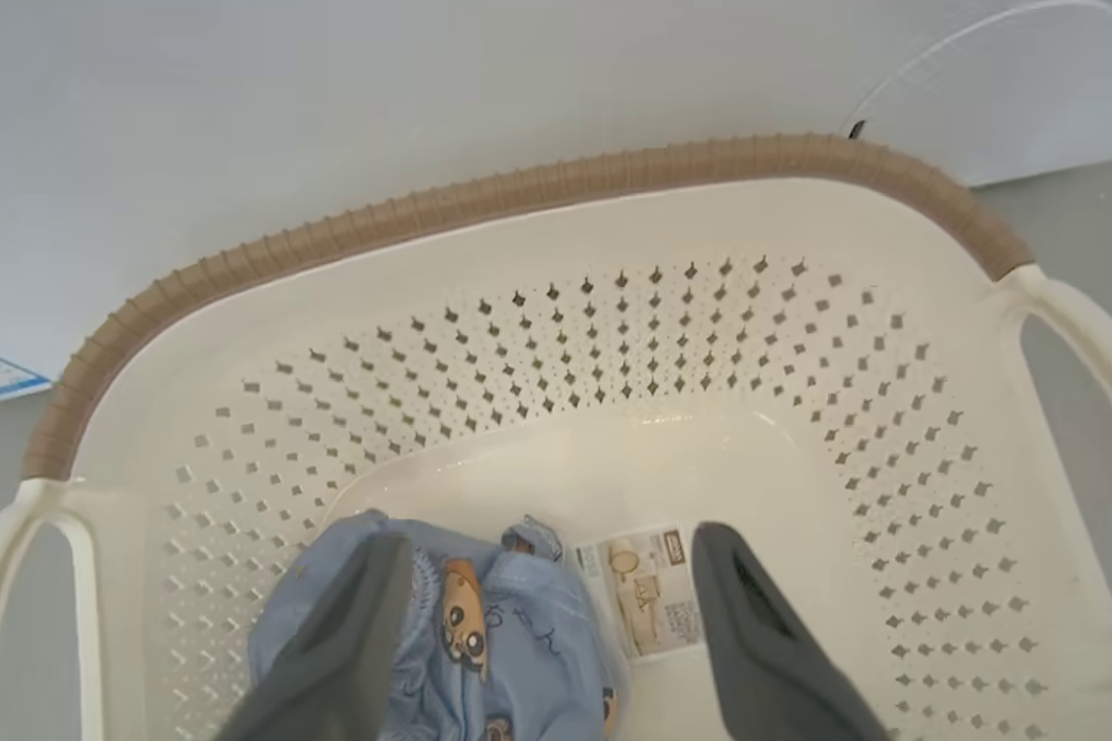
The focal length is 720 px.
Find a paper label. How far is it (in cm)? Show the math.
Position in the image: (635, 566)
Edge pixels: (628, 535), (653, 654)
Size in the image = √((653 - 628)² + (654 - 535)²) = 122 px
Real size ≈ 4.9 cm
Depth = focal length × real size / size in the image = 720 × 4.9 / 122 = 28.9 cm
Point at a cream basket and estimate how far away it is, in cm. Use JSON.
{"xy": [609, 345], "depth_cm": 27.6}
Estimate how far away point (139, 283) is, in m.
0.251
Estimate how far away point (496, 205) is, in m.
0.213
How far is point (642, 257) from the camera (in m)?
0.234
